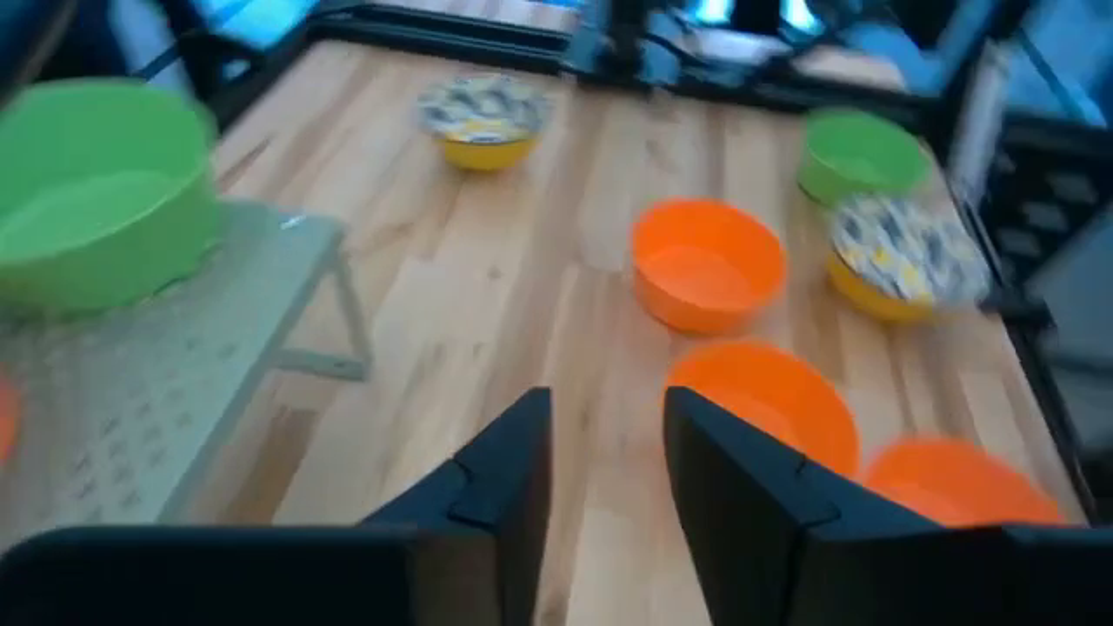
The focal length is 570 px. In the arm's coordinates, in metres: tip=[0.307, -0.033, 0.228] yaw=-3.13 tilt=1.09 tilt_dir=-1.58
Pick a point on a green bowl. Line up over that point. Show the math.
Green bowl: at (110, 207)
Going straight down, the gripper lands: below the image
Offset right in the image ≈ -0.221 m
Offset up in the image ≈ 0.157 m
Image right, in the arm's axes = (cos(yaw), sin(yaw)) = (cos(-3.13), sin(-3.13)) = (-1.000, -0.012)
Image up, in the arm's axes = (-sin(yaw), cos(yaw)) = (0.012, -1.000)
Move = offset right · image right + offset up · image up = -0.221 · (-1.000, -0.012) + 0.157 · (0.012, -1.000) = (0.223, -0.154) m
New position = tip + move = (0.307, -0.033) + (0.223, -0.154) = (0.530, -0.187) m
Distance to move = √(0.223² + (-0.154)²) = 0.271 m
Lined up before the move (within 0.02 m)? 0.271 ≥ 0.02, so no
